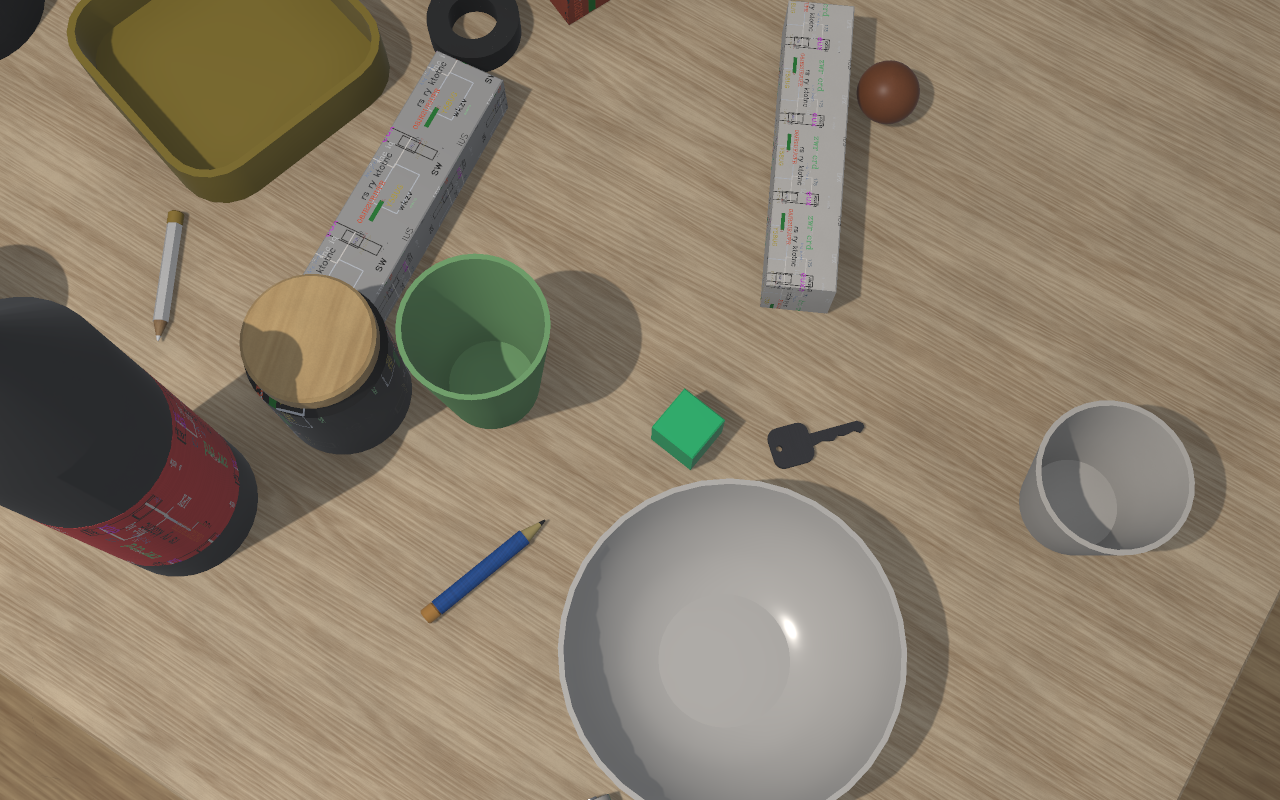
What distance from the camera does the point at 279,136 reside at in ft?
2.684

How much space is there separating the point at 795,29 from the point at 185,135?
396 millimetres

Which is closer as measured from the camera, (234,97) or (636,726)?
(636,726)

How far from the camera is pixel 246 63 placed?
34.25 inches

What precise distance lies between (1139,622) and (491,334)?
0.420 metres

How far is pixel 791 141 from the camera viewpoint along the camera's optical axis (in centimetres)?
81.7

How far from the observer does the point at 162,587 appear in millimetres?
778

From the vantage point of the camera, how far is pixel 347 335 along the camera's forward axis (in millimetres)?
707

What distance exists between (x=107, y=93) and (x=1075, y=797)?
2.341ft

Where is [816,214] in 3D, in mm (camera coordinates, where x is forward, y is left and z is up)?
(804, -107, 112)

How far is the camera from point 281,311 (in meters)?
0.710

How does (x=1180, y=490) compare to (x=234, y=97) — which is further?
(x=234, y=97)

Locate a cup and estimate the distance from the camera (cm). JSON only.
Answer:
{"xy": [1107, 482], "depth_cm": 79.6}

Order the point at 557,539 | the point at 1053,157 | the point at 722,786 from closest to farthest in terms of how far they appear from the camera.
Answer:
1. the point at 722,786
2. the point at 557,539
3. the point at 1053,157

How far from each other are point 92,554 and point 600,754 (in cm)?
32.8

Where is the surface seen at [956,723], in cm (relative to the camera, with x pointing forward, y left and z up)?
(76.1, -18.1, -18.5)

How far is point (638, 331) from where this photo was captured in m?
0.824

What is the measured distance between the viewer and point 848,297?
2.729ft
